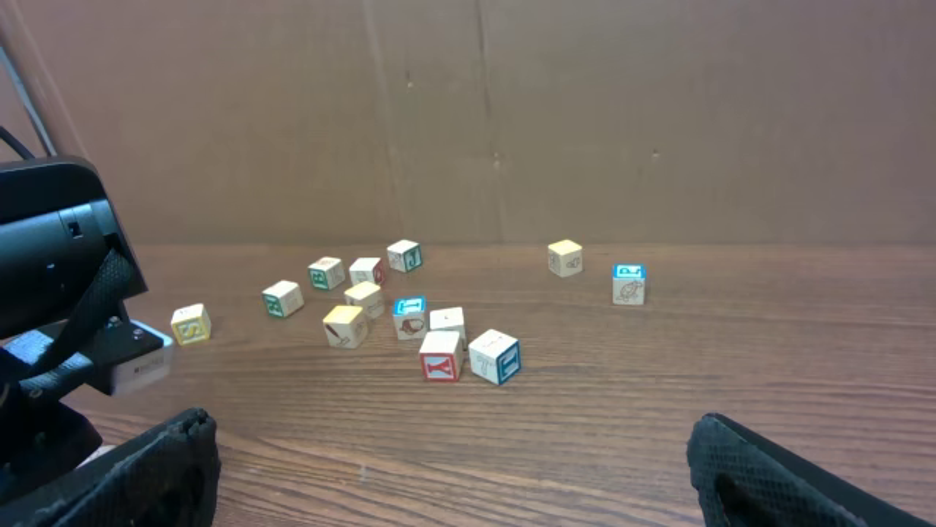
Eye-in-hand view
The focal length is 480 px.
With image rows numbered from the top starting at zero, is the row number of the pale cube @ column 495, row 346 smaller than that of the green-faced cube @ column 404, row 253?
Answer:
no
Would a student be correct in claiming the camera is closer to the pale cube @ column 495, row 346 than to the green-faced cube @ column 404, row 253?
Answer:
yes
